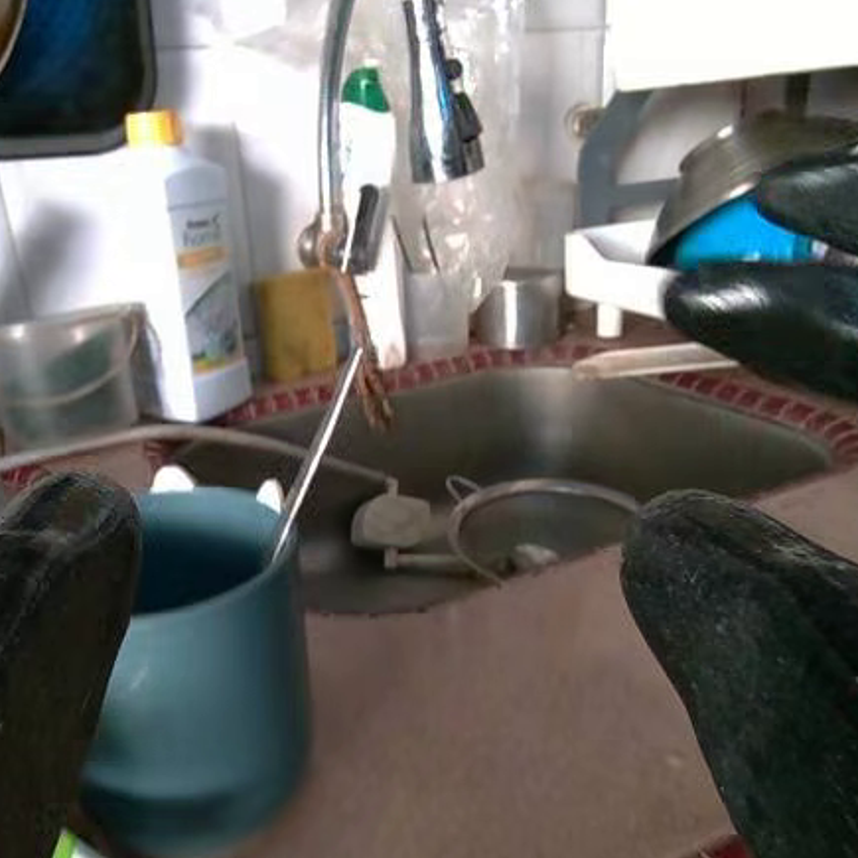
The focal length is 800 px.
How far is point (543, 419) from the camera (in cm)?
72.9
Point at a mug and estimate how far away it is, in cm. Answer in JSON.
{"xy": [198, 663], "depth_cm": 20.6}
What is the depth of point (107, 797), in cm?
22.6
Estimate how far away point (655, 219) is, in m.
0.776
